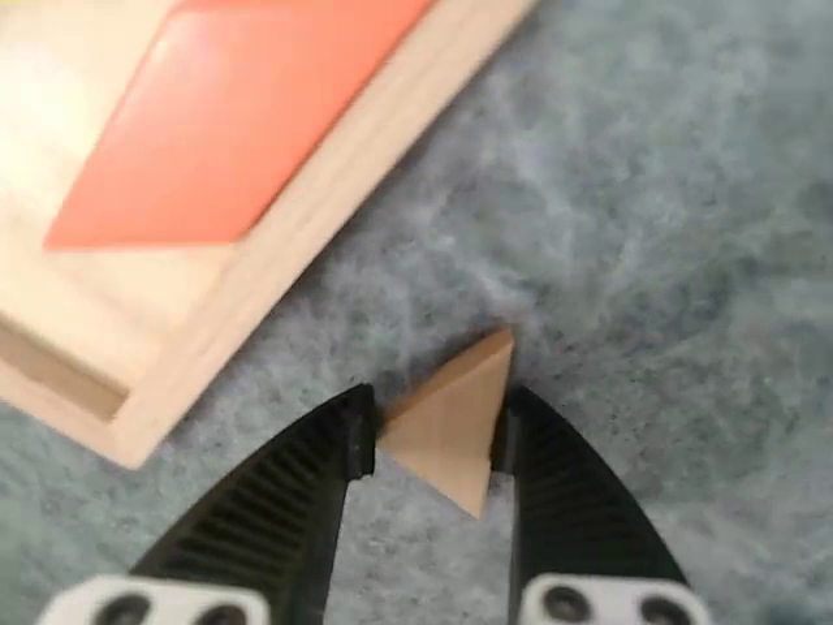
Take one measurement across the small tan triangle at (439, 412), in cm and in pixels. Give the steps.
True span ~ 2.1 cm
Endpoints: (393, 403), (495, 423)
Span in the image = sqrt((495 - 393)**2 + (423 - 403)**2) = 104 px
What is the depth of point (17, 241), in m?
0.108
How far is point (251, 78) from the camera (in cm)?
8.3
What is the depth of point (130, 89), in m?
0.085
